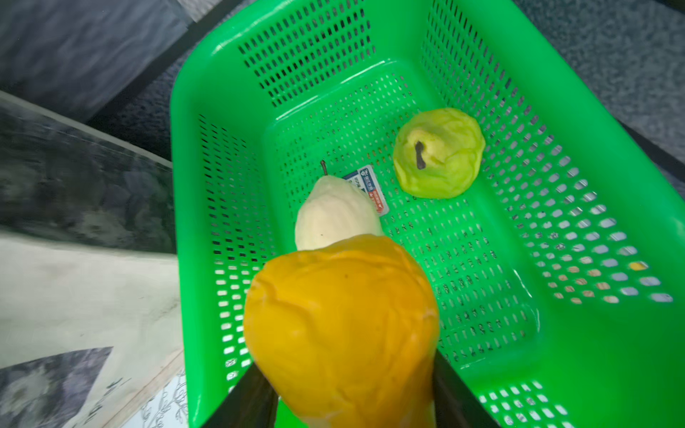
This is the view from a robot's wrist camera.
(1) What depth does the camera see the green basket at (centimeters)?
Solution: 11.6
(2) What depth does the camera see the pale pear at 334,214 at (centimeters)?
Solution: 18.1
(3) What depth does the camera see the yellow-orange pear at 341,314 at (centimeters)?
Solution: 6.6
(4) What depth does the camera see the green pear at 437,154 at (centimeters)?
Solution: 15.5
